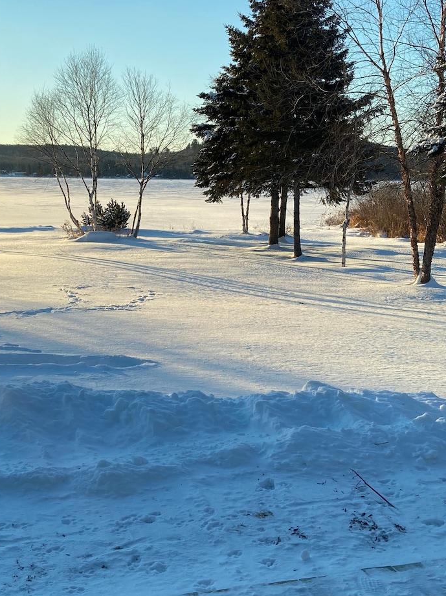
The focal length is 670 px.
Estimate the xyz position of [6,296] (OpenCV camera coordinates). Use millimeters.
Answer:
(-3895, -26, 11896)

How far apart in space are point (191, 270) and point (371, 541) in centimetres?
1418

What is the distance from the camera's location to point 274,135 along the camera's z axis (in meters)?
21.4

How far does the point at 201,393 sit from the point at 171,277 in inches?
410

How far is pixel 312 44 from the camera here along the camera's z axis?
20.1 meters

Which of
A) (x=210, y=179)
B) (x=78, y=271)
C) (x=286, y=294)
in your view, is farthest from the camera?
(x=210, y=179)

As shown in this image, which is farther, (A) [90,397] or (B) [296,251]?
(B) [296,251]

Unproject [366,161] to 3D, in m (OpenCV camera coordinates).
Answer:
(4.19, -3.97, 19.61)

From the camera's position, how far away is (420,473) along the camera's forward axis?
4430 millimetres

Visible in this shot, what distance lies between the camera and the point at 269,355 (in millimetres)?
8045

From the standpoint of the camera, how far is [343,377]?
6987 millimetres

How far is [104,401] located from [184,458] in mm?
1116

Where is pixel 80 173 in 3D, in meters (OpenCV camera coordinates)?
(-6.21, -5.42, 28.86)

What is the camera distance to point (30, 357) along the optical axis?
746 centimetres

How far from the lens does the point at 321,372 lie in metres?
7.22

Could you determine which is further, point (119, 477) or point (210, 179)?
point (210, 179)

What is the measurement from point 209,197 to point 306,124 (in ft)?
25.2

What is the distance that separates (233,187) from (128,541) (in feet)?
72.0

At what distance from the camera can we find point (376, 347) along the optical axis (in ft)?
29.1

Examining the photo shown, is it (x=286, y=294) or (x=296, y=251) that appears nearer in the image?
(x=286, y=294)

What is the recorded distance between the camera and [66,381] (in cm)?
657

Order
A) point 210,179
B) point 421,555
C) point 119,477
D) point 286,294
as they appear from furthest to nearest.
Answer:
point 210,179
point 286,294
point 119,477
point 421,555

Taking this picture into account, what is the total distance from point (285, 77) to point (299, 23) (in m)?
2.97
